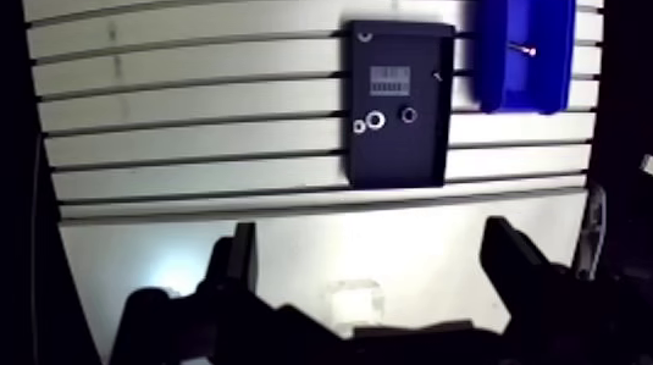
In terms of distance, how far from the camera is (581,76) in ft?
1.98

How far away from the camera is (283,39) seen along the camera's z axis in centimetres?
53.8

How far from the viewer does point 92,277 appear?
609 millimetres

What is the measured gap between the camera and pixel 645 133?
1762mm

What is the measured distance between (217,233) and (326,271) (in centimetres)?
16.1

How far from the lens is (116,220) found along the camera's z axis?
1.937 feet

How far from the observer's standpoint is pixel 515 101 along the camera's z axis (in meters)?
0.58

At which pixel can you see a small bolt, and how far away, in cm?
(524, 49), 56.3 cm

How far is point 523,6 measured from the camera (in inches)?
21.84

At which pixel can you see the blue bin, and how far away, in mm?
(524, 90), 597 mm

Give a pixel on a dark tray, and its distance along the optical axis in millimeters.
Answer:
[396,155], 606 millimeters

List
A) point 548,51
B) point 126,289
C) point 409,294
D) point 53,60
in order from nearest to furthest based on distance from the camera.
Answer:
1. point 53,60
2. point 548,51
3. point 126,289
4. point 409,294

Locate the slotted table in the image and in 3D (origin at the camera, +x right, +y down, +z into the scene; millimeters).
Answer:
(203, 90), at (-149, -111, 548)

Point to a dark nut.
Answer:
[409,115]

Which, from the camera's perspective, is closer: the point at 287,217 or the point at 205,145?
the point at 205,145

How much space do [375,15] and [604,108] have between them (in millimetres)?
1589

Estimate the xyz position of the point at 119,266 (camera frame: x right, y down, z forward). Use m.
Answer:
(-0.291, 0.120, 0.608)

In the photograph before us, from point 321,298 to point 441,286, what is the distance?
0.599 feet

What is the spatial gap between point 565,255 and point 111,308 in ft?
2.36

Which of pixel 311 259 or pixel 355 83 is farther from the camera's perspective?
pixel 311 259

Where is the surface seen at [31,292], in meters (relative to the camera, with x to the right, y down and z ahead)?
(-1.060, 0.406, 1.418)

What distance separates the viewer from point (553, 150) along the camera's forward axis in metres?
0.64

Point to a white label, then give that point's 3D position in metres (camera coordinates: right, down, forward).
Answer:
(387, 78), at (0.076, -0.127, 0.565)
